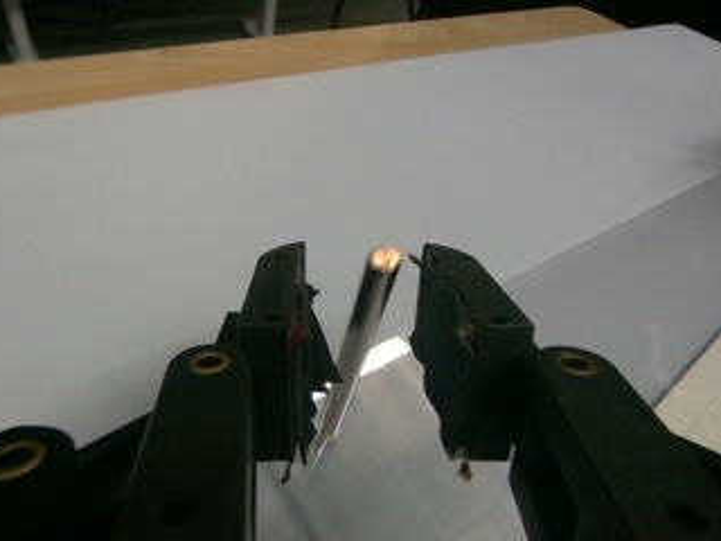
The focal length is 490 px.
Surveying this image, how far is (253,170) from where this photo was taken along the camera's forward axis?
8.30 inches

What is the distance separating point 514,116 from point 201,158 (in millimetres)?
189

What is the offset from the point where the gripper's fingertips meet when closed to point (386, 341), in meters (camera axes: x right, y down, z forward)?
(0.008, 0.022, 0.052)

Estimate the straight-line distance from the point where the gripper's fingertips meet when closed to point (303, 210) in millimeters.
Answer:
95

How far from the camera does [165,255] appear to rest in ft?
0.550

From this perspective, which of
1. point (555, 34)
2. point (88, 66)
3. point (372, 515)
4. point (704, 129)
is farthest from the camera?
point (555, 34)

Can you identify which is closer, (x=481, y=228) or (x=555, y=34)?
(x=481, y=228)

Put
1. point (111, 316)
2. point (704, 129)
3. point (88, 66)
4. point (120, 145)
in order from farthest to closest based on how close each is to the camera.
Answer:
point (704, 129)
point (88, 66)
point (120, 145)
point (111, 316)

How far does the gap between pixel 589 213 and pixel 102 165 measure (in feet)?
0.728

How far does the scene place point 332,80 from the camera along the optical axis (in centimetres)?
28.2

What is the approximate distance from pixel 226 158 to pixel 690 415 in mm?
200

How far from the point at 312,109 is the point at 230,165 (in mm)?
68

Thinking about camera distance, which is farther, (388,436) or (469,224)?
(469,224)

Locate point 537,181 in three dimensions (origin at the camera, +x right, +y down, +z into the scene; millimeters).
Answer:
(88, -45, 254)

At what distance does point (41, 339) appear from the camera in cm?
13.6

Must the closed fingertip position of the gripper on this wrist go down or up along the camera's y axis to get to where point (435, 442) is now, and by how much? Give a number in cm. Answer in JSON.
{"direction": "down", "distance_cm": 4.8}

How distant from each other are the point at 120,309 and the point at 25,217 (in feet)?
0.185

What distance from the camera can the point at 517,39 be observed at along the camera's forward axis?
17.67 inches

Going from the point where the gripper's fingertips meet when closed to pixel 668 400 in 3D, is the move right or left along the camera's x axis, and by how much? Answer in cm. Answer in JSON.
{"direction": "right", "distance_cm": 10.4}

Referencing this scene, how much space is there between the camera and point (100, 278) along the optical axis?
15.5cm

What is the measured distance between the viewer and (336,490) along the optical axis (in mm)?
128

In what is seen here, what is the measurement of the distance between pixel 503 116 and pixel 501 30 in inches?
8.39

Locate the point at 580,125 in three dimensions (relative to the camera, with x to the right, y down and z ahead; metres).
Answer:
(0.133, -0.088, 0.309)

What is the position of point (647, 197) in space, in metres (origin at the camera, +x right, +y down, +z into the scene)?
(0.148, -0.038, 0.267)

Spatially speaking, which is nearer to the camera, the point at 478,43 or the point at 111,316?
the point at 111,316

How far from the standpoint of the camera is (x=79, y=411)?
125mm

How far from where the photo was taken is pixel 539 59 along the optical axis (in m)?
0.372
